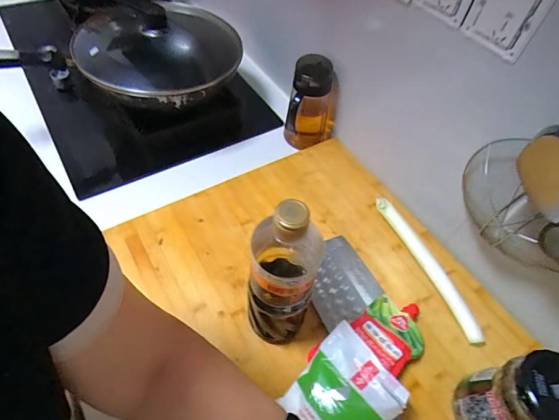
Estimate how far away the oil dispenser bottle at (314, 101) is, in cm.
74.3
